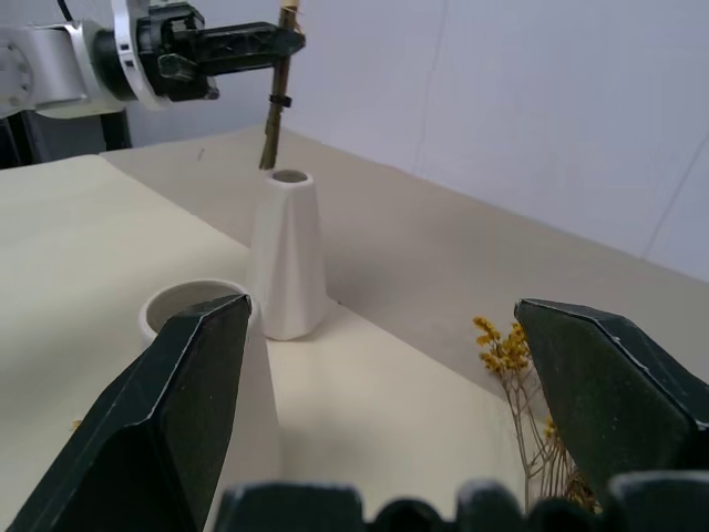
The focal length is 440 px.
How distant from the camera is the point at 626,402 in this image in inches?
2.65

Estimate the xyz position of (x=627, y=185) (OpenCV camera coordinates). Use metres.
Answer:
(0.375, -0.110, 0.582)

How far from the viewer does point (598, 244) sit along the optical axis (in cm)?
63.8

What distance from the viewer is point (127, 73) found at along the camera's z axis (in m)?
0.288

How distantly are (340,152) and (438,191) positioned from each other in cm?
24.8

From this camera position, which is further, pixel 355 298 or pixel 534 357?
pixel 355 298

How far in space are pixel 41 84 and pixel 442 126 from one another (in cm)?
57.8

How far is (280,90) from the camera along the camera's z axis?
0.312 metres

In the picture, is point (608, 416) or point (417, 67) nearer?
point (608, 416)

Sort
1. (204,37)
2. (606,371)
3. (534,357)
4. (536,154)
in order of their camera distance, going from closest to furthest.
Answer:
(606,371), (534,357), (204,37), (536,154)

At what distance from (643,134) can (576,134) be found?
79 mm

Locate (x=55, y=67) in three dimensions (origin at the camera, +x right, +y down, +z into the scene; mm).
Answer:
(-196, -134, 288)

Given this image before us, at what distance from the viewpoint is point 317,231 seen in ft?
1.222

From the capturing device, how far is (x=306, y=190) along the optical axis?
0.344 m

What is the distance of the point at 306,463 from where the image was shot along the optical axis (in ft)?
0.987

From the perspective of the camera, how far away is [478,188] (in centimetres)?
71.8

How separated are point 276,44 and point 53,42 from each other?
0.478 feet

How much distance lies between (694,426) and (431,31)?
750mm

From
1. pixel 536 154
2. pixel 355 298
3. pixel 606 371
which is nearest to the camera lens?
pixel 606 371

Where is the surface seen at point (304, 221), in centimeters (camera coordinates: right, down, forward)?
(-3.6, -3.7, 35.4)

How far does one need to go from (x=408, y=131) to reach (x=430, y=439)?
57.4 cm

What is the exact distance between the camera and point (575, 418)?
8.0cm
